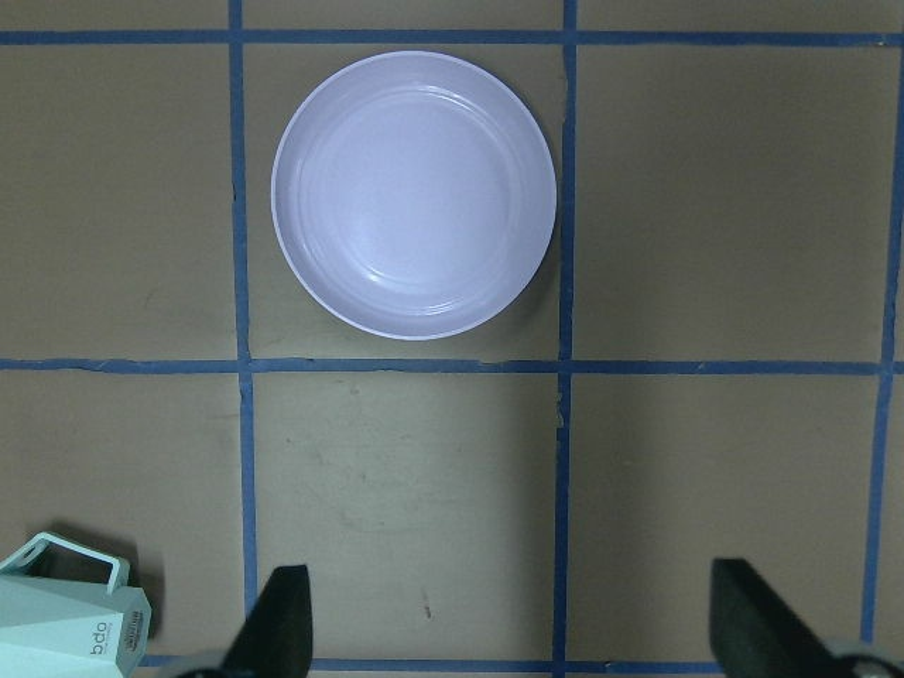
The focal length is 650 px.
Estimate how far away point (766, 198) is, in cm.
48.5
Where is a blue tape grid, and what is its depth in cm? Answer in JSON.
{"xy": [236, 36], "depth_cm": 47.7}
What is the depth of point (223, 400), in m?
0.50
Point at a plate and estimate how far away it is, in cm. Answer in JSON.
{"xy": [413, 189], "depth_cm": 48.1}
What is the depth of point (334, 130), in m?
0.47
